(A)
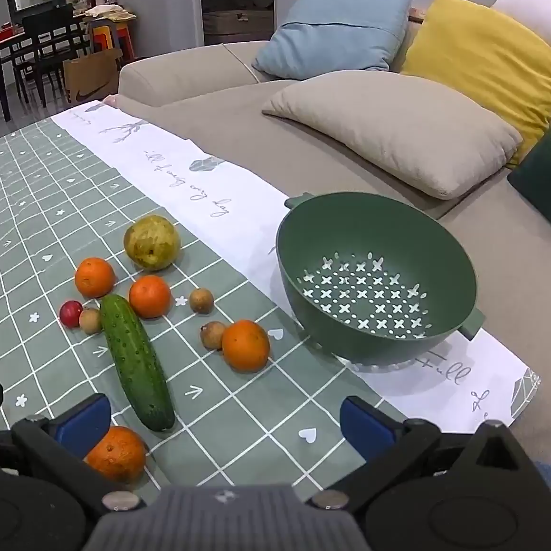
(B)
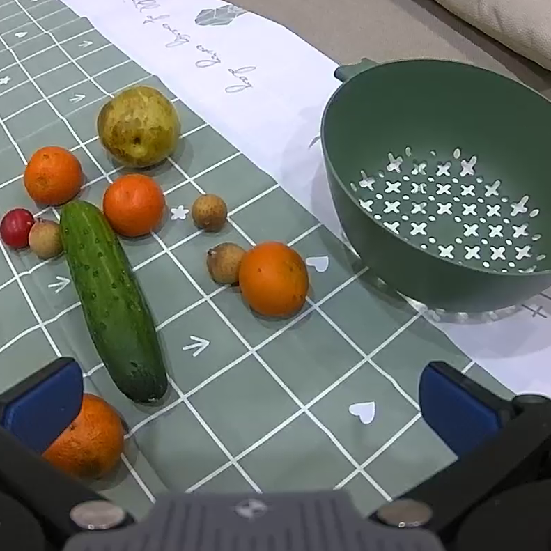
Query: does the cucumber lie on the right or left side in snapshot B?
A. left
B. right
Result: A
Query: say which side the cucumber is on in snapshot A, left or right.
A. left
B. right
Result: A
